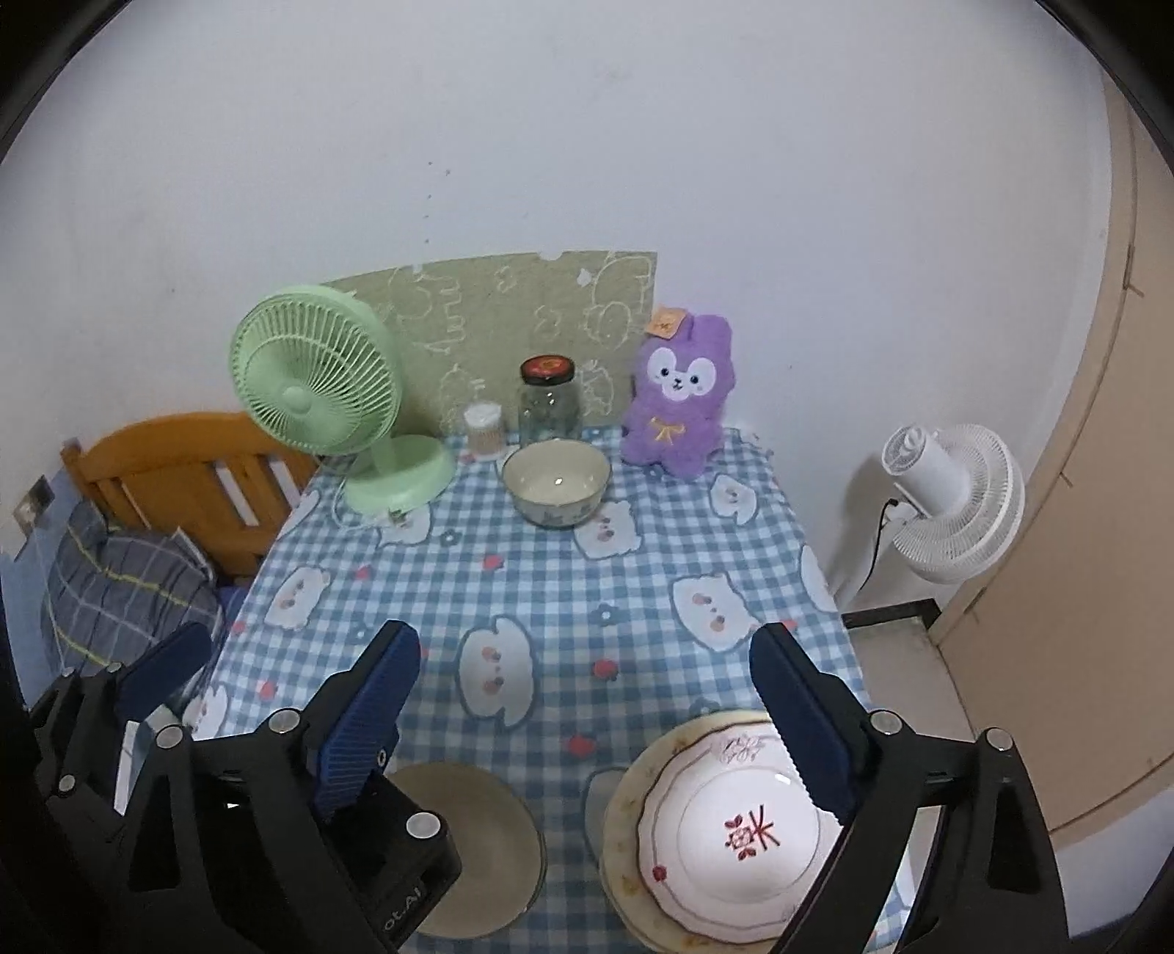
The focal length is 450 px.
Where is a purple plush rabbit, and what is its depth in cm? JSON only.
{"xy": [682, 376], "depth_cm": 54.7}
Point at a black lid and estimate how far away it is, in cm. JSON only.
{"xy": [544, 369], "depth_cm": 55.6}
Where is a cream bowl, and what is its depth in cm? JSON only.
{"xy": [556, 481], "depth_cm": 55.3}
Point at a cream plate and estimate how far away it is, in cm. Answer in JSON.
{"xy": [735, 842], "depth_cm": 25.1}
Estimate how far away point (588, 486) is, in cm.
53.8
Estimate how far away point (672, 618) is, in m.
0.440
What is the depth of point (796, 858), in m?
0.231
